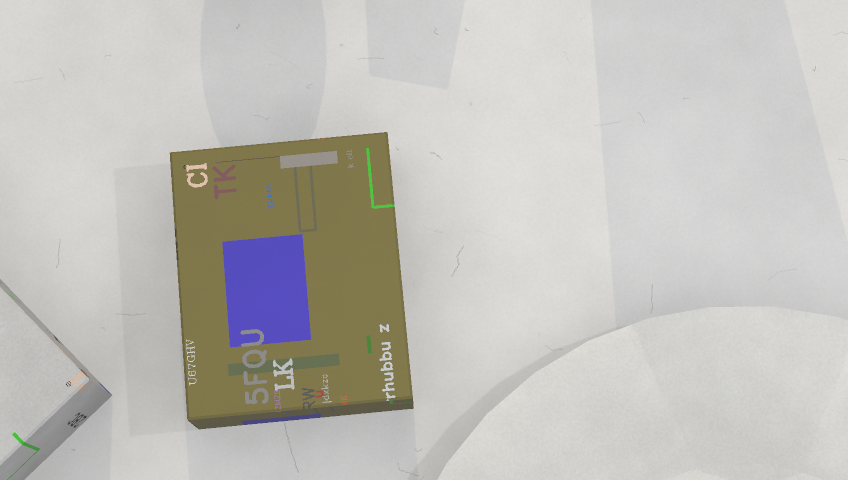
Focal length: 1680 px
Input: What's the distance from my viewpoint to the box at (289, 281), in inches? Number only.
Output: 21.2
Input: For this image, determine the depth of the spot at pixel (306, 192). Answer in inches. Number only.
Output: 21.5
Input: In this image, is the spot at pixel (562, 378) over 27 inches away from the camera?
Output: No
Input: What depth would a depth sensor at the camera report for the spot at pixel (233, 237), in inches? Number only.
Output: 21.3
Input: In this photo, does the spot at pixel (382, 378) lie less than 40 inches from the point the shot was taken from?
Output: Yes
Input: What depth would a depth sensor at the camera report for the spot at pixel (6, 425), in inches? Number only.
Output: 20.4
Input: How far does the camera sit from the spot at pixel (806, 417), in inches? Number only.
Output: 21.6
